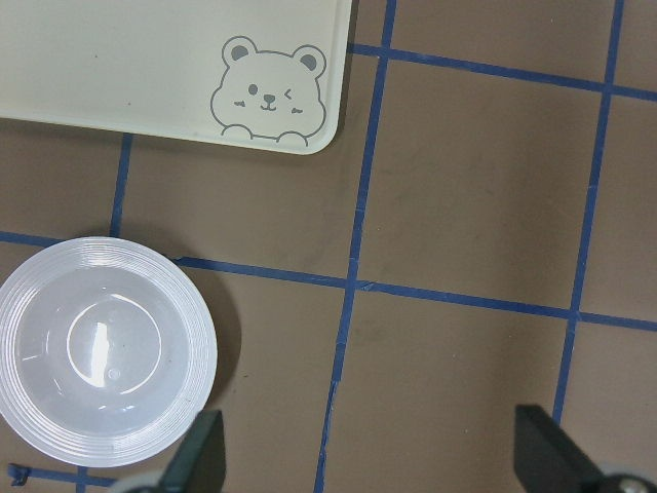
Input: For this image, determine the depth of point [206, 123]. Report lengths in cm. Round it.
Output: 48 centimeters
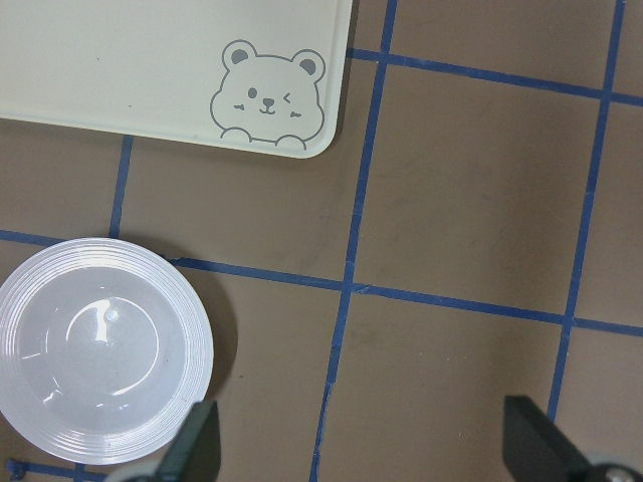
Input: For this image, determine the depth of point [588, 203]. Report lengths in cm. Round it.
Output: 49 centimeters
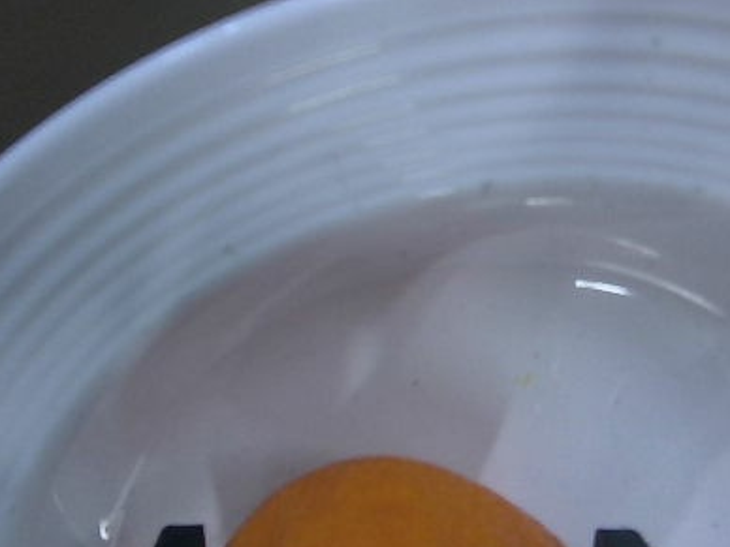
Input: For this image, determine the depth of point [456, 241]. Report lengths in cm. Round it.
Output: 14 centimeters
